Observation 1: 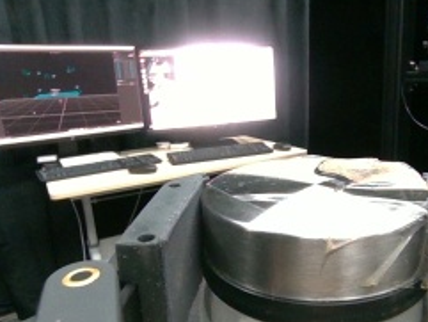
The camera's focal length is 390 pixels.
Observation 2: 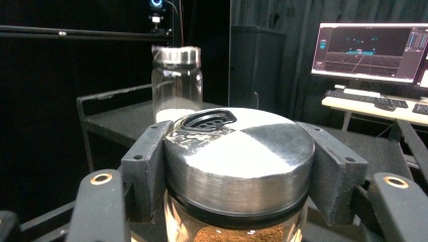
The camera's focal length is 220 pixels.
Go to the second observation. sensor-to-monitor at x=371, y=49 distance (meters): 1.38
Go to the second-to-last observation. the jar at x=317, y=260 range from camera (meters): 0.07
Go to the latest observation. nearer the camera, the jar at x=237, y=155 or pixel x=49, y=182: jar at x=237, y=155
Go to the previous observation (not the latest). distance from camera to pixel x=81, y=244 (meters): 1.82
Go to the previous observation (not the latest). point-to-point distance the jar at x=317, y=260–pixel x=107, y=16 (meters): 1.93
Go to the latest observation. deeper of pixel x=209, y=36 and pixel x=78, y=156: pixel x=209, y=36
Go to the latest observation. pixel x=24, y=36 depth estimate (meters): 0.81
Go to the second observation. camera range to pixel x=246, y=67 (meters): 1.46
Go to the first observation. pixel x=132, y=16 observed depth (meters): 1.85
